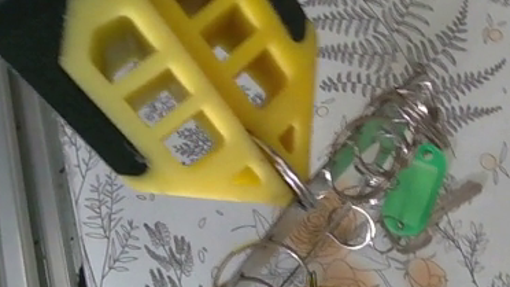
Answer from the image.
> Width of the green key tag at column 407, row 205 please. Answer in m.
0.020 m.
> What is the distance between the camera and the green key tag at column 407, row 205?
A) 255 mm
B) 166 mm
A)
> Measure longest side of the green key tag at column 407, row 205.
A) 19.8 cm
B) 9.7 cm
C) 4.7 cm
C)
